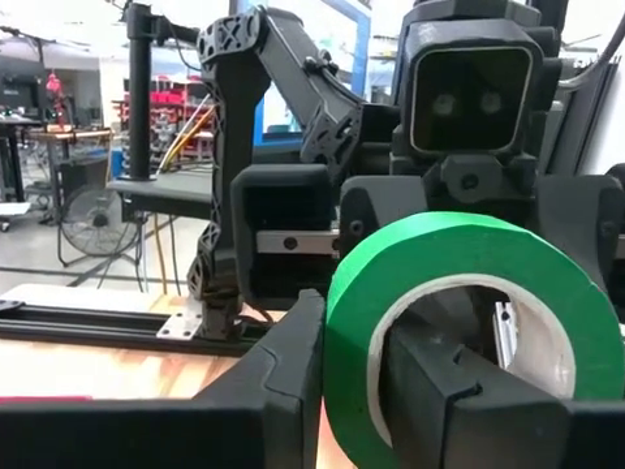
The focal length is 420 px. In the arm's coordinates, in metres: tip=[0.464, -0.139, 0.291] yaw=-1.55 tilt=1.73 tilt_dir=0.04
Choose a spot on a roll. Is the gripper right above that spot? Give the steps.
Roll: at (462, 282)
Where the gripper would land: (348, 311)
Gap right in the image ≈ 0.021 m
Gap up in the image ≈ -0.018 m, after correcting for the viewing angle (in raw pixels, the point is above the landing spot)
Image right, in the arm's axes = (cos(yaw), sin(yaw)) = (cos(-1.55), sin(-1.55)) = (0.021, -1.000)
Image up, in the arm's axes = (-sin(yaw), cos(yaw)) = (1.000, 0.021)
Move = gap right · image right + gap up · image up = 0.021 · (0.021, -1.000) + (-0.018) · (1.000, 0.021) = (-0.018, -0.021) m
Target = tip + move = (0.464, -0.139) + (-0.018, -0.021) = (0.446, -0.160) m
Distance to move = √((-0.018)² + (-0.021)²) = 0.028 m
Lined up (within 0.02 m)? 0.028 ≥ 0.02, so no
